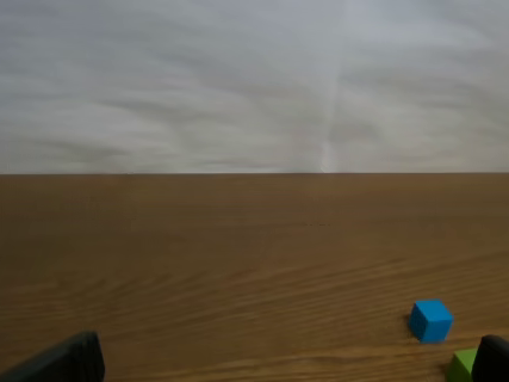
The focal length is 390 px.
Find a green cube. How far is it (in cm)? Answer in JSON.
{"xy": [461, 370], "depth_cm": 30.9}
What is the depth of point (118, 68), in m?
0.532
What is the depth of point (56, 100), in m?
0.534
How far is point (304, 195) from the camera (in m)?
0.605
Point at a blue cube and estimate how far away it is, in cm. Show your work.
Position in the image: (430, 321)
Opposite edges: (408, 321), (453, 321)
Size in pixels = 453 − 408 = 45 px
Physical size ≈ 4.1 cm
Depth = focal length × physical size ÷ size in pixels = 390 × 4.1 ÷ 45 = 35.5 cm
